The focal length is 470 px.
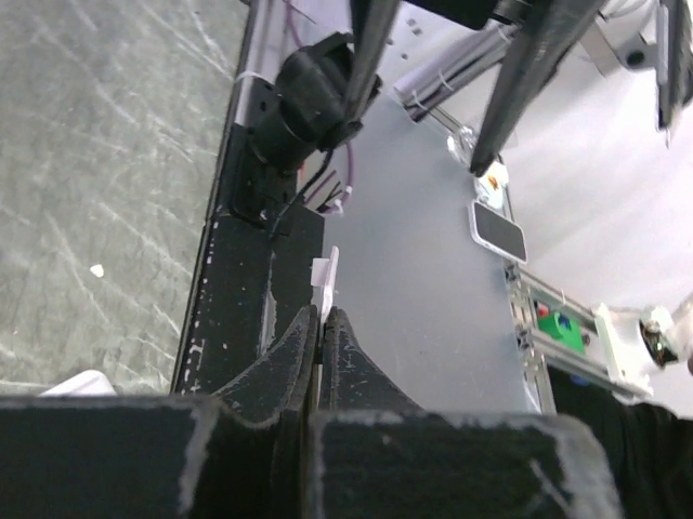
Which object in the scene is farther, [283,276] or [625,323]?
[625,323]

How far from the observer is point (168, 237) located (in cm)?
39.9

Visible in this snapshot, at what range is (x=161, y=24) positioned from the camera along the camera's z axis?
0.49m

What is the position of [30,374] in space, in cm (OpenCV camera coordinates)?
(-20.2, 7.4, 29.5)

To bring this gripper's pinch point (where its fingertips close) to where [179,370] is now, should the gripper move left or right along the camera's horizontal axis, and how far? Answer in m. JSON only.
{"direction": "left", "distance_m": 0.125}

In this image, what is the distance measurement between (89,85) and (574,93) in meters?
1.00

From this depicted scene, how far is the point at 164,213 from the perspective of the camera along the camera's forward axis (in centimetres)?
40.5

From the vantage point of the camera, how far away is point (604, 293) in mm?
2007

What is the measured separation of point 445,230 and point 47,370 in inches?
21.52

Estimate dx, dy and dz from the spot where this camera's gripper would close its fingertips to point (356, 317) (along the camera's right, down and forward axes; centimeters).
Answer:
(1.8, 4.4, 35.8)

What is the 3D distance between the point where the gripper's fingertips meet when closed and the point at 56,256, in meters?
0.27

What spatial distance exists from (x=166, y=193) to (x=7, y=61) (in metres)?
0.15

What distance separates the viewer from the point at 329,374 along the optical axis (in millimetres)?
90

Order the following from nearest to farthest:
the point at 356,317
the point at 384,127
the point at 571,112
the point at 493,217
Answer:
the point at 356,317 → the point at 384,127 → the point at 493,217 → the point at 571,112

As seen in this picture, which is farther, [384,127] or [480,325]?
[384,127]

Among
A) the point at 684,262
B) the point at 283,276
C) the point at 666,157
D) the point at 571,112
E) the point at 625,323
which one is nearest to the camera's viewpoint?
the point at 283,276

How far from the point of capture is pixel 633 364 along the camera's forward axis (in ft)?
2.80

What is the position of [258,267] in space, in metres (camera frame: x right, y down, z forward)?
(-0.084, 0.008, 0.446)

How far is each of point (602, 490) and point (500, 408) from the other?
0.64 metres

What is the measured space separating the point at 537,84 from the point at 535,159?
1.21 metres

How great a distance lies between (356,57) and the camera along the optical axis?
15.2cm

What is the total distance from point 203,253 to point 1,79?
0.664 feet

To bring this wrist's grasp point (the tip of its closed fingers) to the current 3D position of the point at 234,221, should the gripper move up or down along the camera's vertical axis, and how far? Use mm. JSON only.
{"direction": "up", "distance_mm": 55}

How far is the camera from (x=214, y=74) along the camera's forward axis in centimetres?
51.8

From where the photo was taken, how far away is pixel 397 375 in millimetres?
513

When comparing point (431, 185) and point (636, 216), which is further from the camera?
point (636, 216)

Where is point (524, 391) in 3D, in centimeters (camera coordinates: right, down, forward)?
(25.9, 19.3, 67.5)
